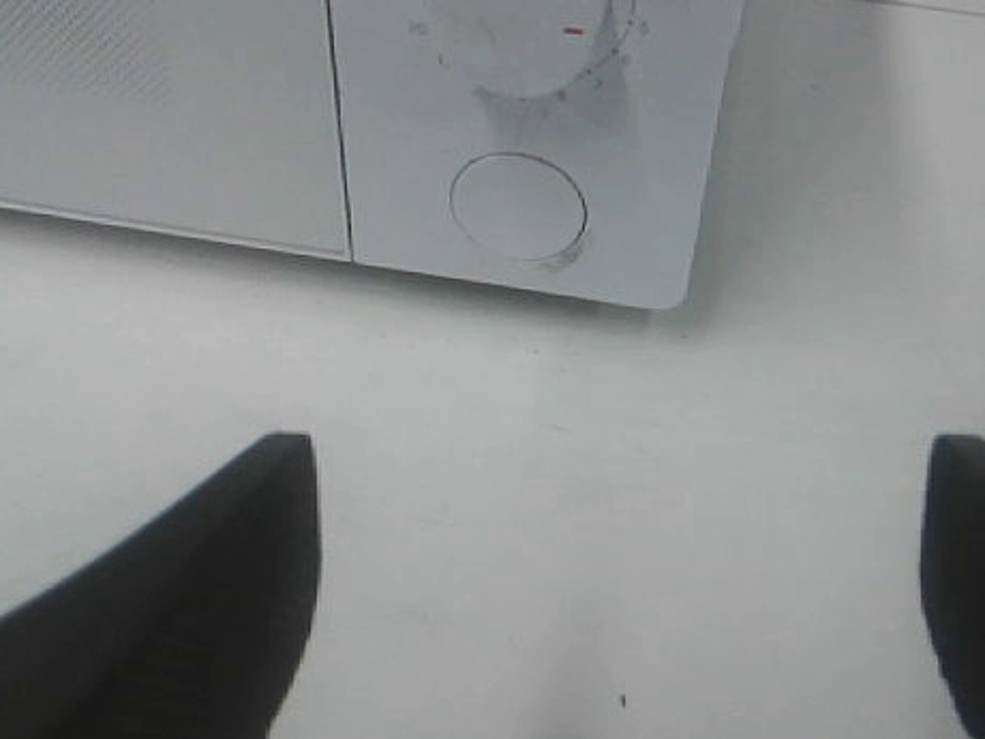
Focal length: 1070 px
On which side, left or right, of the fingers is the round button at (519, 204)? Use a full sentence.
In this image, the round button at (519, 204) sits on the gripper's left.
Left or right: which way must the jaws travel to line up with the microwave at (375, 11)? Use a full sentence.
In this image, the microwave sits on the gripper's left.
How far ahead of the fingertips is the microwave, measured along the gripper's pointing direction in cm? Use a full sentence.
Ignoring sideways offset, the microwave is ahead of the fingertips along the gripper's axis by 14.8cm.
